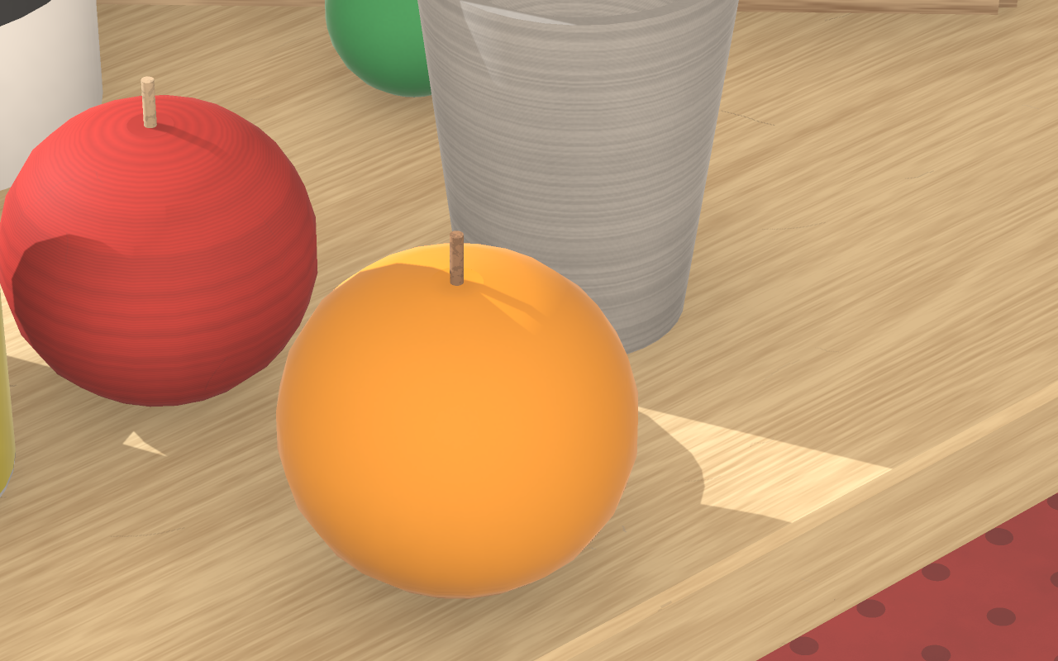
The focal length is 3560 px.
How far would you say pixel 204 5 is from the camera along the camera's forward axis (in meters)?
0.843

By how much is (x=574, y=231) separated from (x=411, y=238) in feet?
0.227

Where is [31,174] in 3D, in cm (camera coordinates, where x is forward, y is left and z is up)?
(68.9, 9.6, 3.0)

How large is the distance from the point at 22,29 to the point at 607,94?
148mm

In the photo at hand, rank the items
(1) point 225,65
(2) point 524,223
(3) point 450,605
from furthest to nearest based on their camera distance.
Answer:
1. (1) point 225,65
2. (2) point 524,223
3. (3) point 450,605

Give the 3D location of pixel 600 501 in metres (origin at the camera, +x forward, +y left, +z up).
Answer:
(0.640, -0.013, -0.031)

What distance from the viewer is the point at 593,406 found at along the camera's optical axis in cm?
63.4

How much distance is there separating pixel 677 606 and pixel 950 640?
1.429m

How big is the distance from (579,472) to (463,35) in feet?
0.319

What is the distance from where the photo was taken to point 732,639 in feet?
2.239

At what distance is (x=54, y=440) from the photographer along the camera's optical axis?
0.701m

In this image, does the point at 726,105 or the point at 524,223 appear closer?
the point at 524,223

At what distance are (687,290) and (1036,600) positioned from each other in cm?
139.3

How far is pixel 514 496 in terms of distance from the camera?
0.627 m

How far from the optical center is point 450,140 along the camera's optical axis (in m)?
0.705

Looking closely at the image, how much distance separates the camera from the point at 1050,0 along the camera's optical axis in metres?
0.847

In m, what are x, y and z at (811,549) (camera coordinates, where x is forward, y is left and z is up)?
(0.686, -0.054, -0.042)

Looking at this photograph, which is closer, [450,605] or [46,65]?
[450,605]

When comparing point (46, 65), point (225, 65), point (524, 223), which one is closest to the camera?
point (524, 223)

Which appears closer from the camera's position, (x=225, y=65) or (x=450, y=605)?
(x=450, y=605)

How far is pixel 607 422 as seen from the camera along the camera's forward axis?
2.088ft

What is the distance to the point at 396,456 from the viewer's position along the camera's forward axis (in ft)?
2.049

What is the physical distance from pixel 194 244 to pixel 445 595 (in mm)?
85
